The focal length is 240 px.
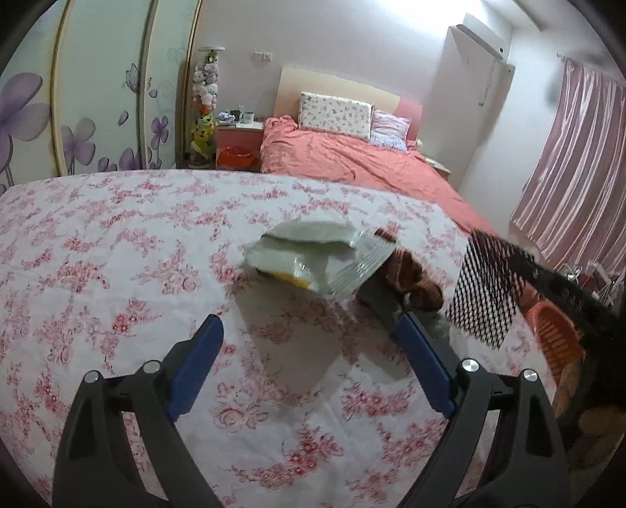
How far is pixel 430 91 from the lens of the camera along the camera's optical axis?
1.850 metres

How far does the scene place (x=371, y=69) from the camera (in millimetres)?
1687

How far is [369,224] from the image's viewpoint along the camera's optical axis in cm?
33.4

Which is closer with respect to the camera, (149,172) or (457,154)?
(149,172)

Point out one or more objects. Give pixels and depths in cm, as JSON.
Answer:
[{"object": "snack bag", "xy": [313, 262], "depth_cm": 16.4}, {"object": "flowered table", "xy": [117, 274], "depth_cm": 17.5}]

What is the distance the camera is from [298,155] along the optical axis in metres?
1.240

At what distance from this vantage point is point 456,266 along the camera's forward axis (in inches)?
12.06

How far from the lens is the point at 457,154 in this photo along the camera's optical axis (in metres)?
2.380

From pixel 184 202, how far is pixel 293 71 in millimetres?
1992

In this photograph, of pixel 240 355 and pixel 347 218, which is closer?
pixel 240 355

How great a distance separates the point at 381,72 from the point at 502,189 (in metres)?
1.841

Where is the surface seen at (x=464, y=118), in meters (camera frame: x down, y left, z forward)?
(-1.606, -1.777, 2.060)

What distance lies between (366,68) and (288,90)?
769 millimetres

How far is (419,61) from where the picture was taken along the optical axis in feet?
5.323

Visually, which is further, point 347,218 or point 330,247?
point 347,218

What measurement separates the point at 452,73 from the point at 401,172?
1.674 m

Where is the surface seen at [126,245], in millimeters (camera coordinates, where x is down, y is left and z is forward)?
(-11, 200, 203)

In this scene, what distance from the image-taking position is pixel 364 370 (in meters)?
0.167
